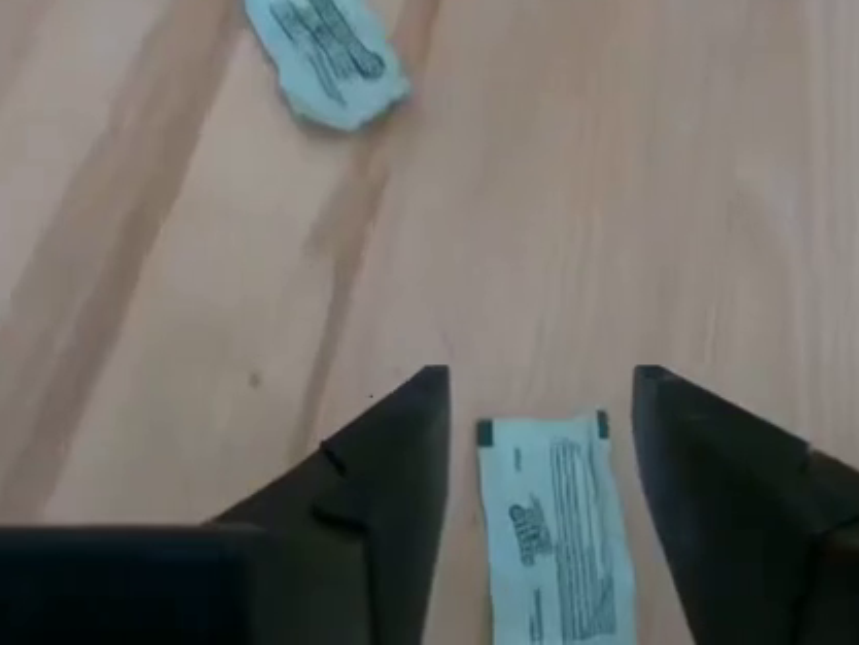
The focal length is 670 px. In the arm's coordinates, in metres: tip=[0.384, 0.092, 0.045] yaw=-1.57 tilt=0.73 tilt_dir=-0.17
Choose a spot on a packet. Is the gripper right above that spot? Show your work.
Packet: pixel (553, 524)
Going straight down, the gripper lands at: (489, 430)
Offset right in the picture ≈ 0.014 m
Offset up in the picture ≈ -0.020 m
Picture right, in the arm's axes = (cos(yaw), sin(yaw)) = (cos(-1.57), sin(-1.57)) = (0.001, -1.000)
Picture up, in the arm's axes = (-sin(yaw), cos(yaw)) = (1.000, 0.001)
Move = offset right * picture right + offset up * picture up = 0.014 * (0.001, -1.000) + (-0.020) * (1.000, 0.001) = (-0.020, -0.014) m
New position = tip + move = (0.384, 0.092) + (-0.020, -0.014) = (0.364, 0.078) m
Length of the move = sqrt((-0.020)^2 + (-0.014)^2) = 0.024 m
Lined up (within 0.02 m)? 0.024 >= 0.02, so no
